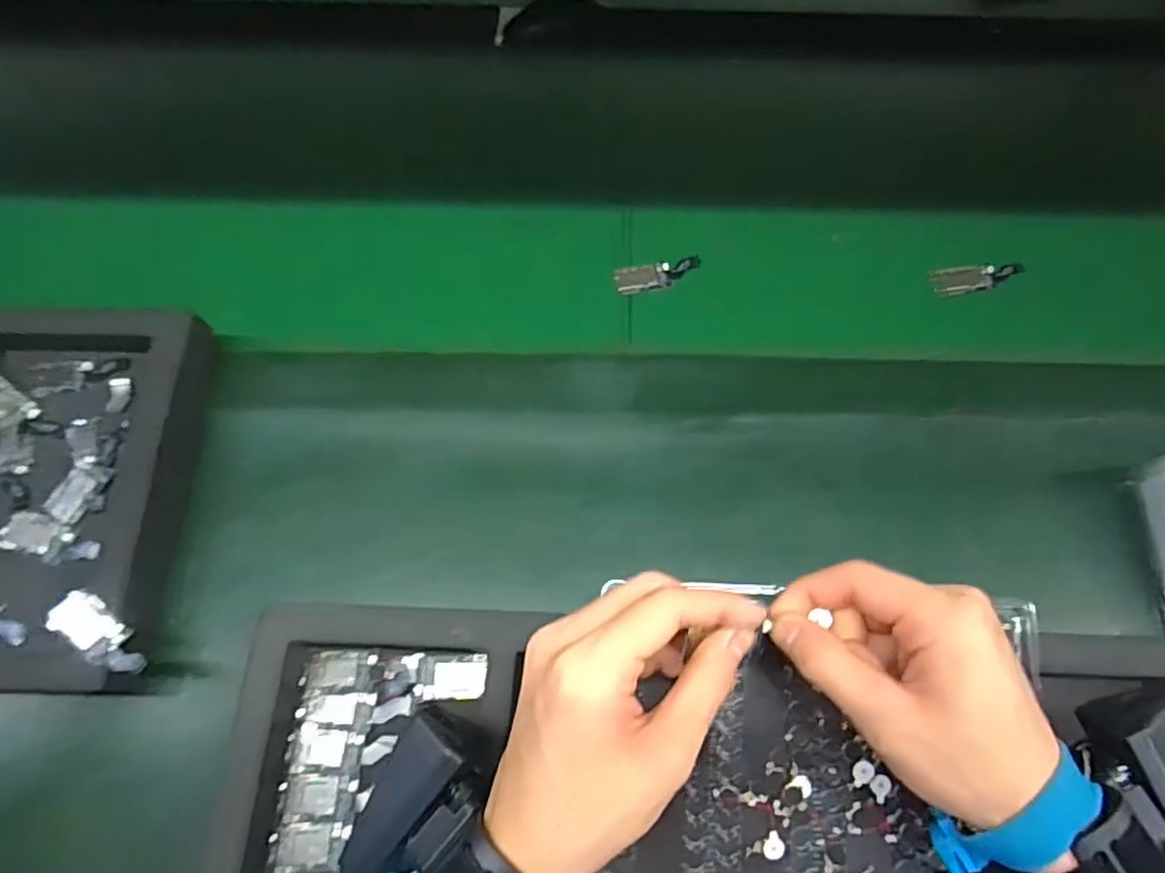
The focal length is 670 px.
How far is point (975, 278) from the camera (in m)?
0.470
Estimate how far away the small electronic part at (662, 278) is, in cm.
46.7
